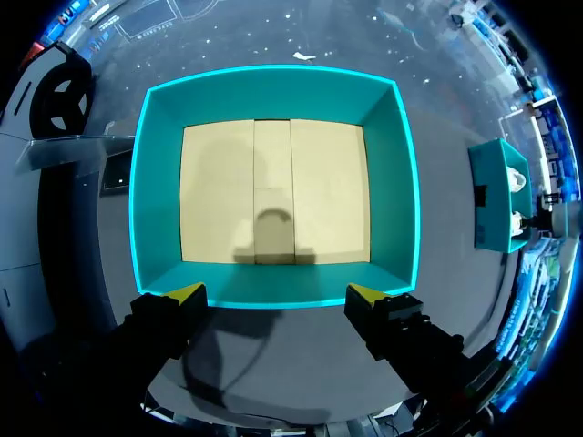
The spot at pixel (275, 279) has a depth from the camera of 10.3 in.
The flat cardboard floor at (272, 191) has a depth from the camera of 13.0 in.
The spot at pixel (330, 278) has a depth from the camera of 10.4 in.
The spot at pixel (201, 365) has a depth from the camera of 13.2 in.
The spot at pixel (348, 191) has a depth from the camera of 13.2 in.
